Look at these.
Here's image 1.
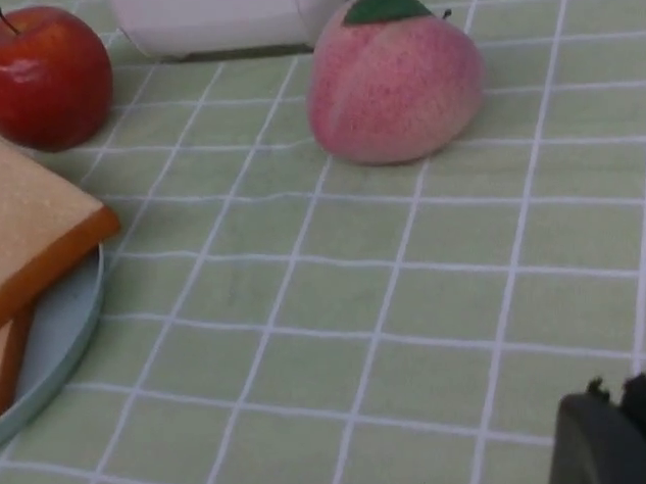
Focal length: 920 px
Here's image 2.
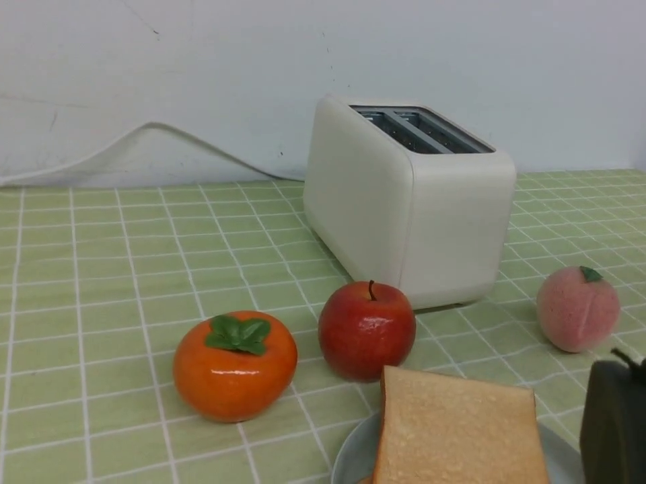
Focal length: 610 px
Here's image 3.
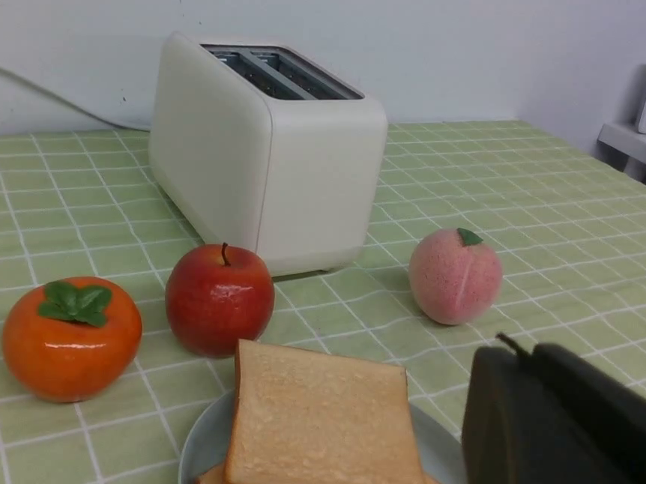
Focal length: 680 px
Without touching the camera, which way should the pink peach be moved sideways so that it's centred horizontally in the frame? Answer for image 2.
left
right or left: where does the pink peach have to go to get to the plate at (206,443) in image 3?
left
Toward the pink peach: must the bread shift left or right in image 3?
right
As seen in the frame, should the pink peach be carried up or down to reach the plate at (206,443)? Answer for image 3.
down
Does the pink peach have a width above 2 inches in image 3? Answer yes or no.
yes
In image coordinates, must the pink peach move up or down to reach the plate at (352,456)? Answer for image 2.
down
